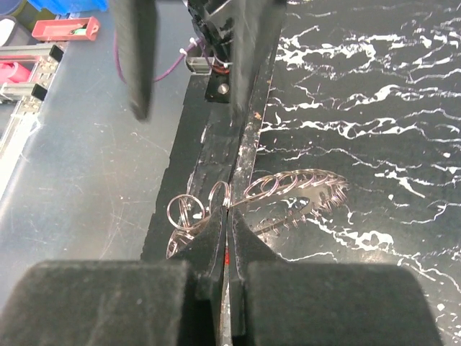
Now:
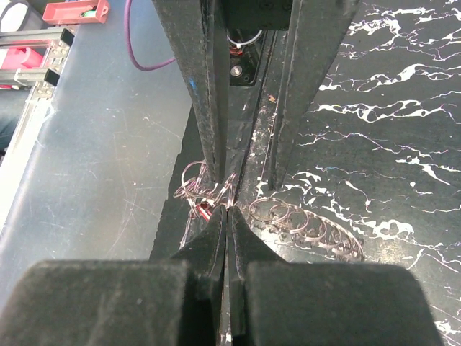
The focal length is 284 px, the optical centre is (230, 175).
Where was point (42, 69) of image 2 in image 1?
[29, 84]
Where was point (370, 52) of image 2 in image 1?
[349, 74]
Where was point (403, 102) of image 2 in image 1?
[380, 120]
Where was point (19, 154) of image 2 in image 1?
[2, 168]
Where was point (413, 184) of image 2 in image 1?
[391, 196]
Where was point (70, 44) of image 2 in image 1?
[59, 60]
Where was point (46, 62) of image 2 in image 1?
[34, 77]
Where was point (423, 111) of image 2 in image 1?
[398, 128]
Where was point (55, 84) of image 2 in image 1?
[42, 99]
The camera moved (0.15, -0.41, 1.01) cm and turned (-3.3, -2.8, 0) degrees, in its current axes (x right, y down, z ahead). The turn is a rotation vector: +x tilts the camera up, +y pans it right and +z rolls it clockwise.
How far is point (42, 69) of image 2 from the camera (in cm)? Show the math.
Match in image 1: (29, 84)
Lens distortion: small
Without the rotation = (29, 84) rotated by (3.3, 2.8, 0) degrees = (45, 69)
Disparity in x = 45 - 42 = 3 px, too small to triangulate
Depth by eye ≈ 64.9 cm
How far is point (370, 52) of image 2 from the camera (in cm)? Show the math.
Match in image 1: (349, 74)
Lens distortion: small
Without the rotation = (349, 74) rotated by (3.3, 2.8, 0) degrees = (369, 53)
Disparity in x = 369 - 370 = -1 px, too small to triangulate
Depth by eye ≈ 41.3 cm
